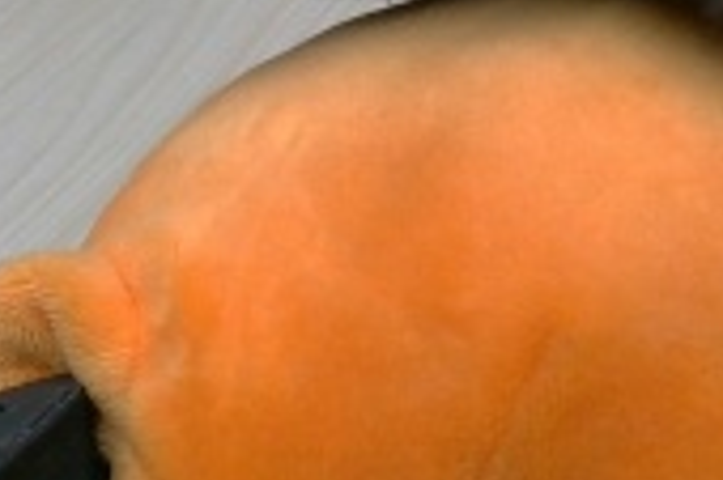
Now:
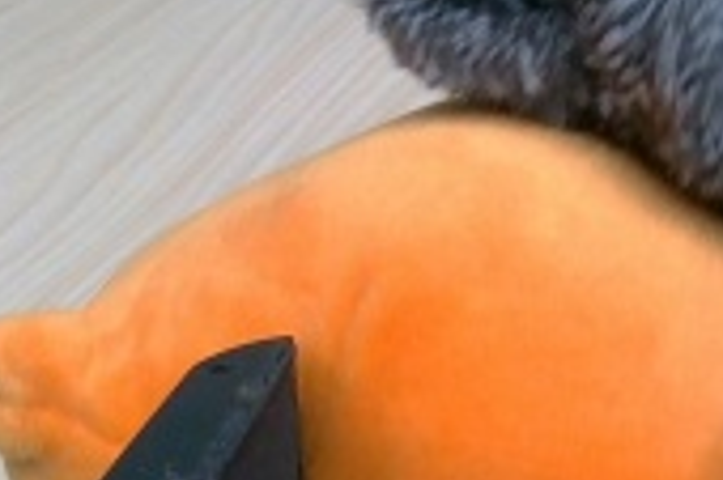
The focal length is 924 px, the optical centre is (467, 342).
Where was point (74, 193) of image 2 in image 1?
[99, 124]
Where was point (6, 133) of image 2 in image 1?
[34, 73]
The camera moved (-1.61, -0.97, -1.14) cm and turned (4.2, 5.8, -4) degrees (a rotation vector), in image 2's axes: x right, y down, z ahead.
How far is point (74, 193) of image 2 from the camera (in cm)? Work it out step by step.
Match in image 1: (99, 124)
Lens distortion: small
Without the rotation = (99, 124) rotated by (-4.2, -5.8, 4) degrees = (7, 157)
Shift in x = 7 - 74 = -67 px
Pixels from centre = 7 - 467 = -460 px
Depth = (focal length * move right - pixels from centre * move ahead) / shift = (924 * (-1.61) - (-460) * (-1.14)) / (-67) = (-1487.64 - 524.4) / (-67) = -2012.04 / (-67) = 30.0 cm
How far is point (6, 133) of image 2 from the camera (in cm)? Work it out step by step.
Match in image 1: (34, 73)
Lens distortion: small
Without the rotation = (34, 73) rotated by (-4.2, -5.8, 4) degrees = (-57, 99)
Shift in x = -57 - 6 = -63 px
Pixels from centre = -57 - 467 = -524 px
Depth = (focal length * move right - pixels from centre * move ahead) / shift = (924 * (-1.61) - (-524) * (-1.14)) / (-63) = (-1487.64 - 597.36) / (-63) = -2085 / (-63) = 33.1 cm
